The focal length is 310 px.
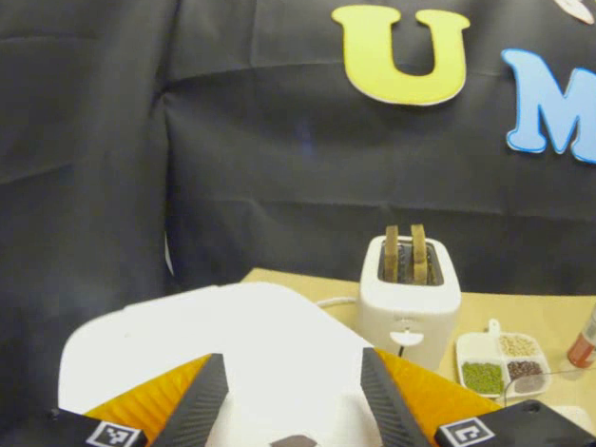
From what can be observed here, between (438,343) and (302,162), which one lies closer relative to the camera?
(438,343)

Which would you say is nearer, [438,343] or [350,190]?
[438,343]

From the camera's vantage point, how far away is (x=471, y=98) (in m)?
0.59

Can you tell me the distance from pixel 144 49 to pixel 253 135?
0.47 m

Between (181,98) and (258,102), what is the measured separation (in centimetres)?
26.5

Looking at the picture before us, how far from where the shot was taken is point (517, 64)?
512 millimetres

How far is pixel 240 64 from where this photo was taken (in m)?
0.72

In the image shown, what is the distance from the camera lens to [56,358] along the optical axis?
562mm

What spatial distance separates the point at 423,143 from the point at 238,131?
493 millimetres

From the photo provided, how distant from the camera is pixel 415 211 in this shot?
736mm

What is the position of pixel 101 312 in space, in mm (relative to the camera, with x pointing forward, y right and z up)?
(698, -560, -286)

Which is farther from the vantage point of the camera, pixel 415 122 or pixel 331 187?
pixel 331 187

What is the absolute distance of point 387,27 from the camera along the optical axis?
1.927 feet

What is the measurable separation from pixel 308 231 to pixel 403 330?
0.52m

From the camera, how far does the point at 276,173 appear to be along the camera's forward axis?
2.651 ft

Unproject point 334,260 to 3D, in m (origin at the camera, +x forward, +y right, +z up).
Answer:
(0.848, 0.103, -0.118)

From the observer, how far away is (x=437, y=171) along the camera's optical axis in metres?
0.69

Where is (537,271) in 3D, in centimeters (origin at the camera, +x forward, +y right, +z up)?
(66.6, 69.7, -15.3)

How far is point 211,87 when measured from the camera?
0.77 metres

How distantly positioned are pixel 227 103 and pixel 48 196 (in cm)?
55.6

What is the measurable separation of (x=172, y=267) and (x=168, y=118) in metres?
0.61
